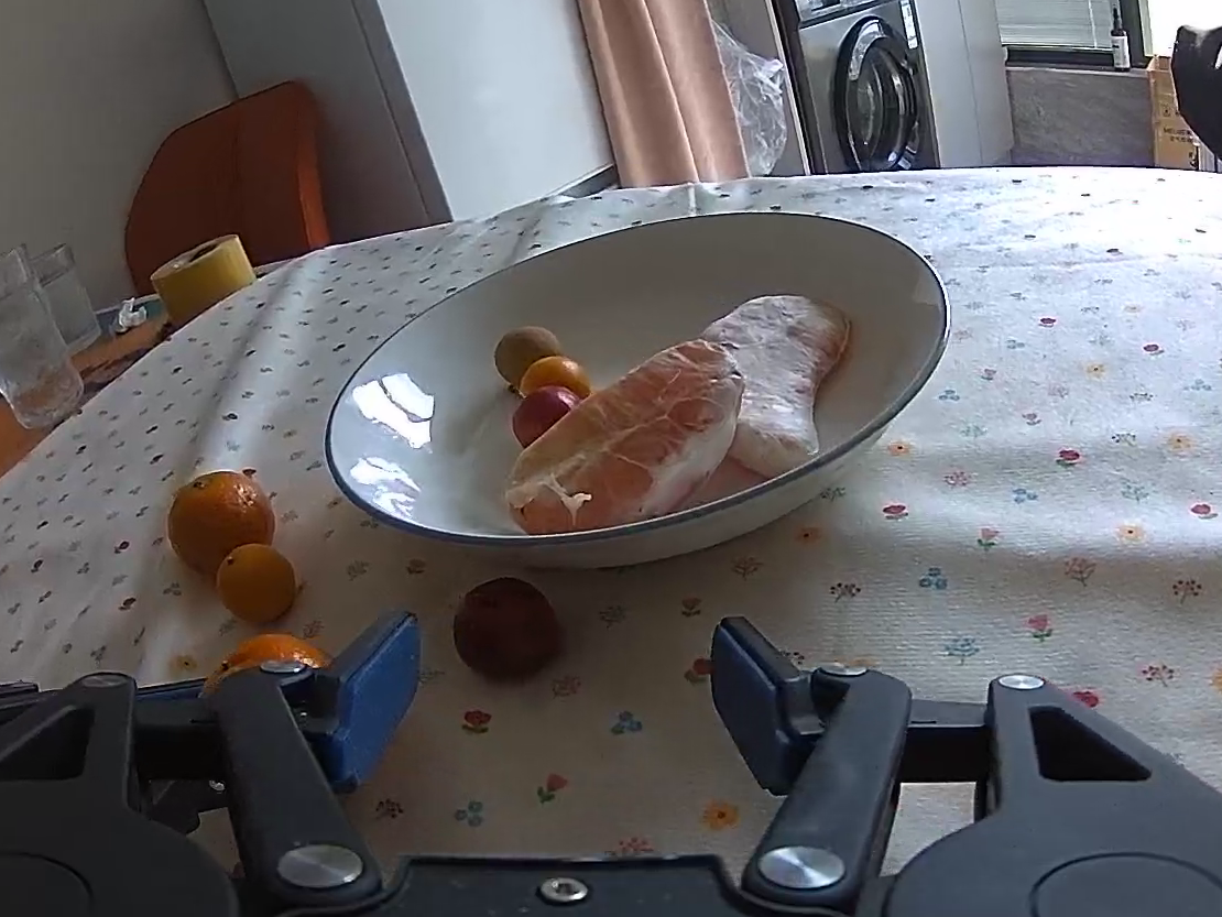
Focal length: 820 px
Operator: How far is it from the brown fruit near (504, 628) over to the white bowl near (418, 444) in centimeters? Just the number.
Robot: 11
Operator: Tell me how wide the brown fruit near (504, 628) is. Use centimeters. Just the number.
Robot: 3
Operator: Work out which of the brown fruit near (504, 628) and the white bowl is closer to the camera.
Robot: brown fruit
